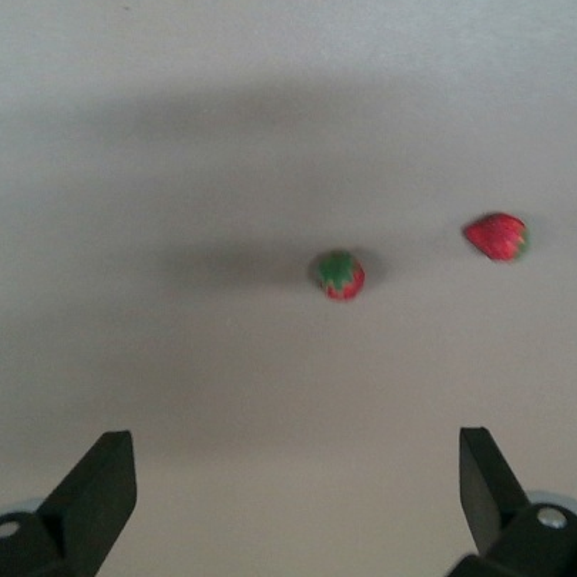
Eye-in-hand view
gripper aim correction toward the strawberry seen at x=499, y=234 = 12 cm right, then 4 cm up
forward end effector travel left to the strawberry seen at x=499, y=234 = 20 cm
